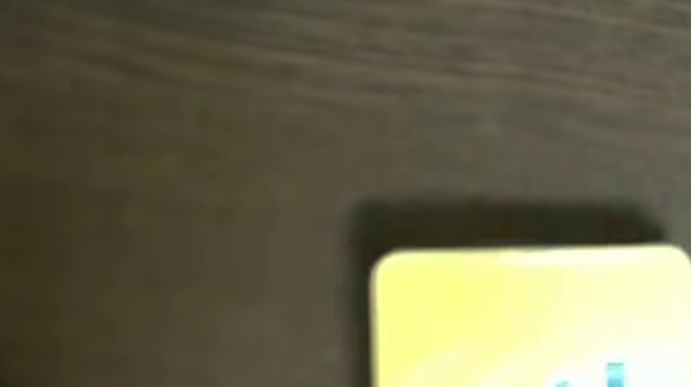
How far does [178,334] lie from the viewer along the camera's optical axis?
0.24 meters

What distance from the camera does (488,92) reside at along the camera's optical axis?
23.5 centimetres

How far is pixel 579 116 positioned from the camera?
23.1 cm

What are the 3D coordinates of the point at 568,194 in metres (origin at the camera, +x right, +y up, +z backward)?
(0.060, 0.000, -0.231)

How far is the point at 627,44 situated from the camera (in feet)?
0.76

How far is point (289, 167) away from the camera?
24.2 cm

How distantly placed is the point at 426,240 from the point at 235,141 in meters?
0.06

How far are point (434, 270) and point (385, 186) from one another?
0.03m

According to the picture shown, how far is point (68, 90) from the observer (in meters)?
0.25

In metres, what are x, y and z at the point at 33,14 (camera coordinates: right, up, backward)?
(-0.087, 0.050, -0.253)

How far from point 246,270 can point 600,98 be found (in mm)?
107

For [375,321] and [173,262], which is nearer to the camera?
[375,321]

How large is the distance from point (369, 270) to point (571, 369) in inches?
2.36

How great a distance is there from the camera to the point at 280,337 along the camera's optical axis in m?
0.24

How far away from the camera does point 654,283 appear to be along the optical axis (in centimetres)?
21.3

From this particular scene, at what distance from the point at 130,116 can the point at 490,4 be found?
10.4 cm

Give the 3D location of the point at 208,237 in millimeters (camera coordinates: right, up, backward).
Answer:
(-37, -12, -244)

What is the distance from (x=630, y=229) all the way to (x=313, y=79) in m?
0.10

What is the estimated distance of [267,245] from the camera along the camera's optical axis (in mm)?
242
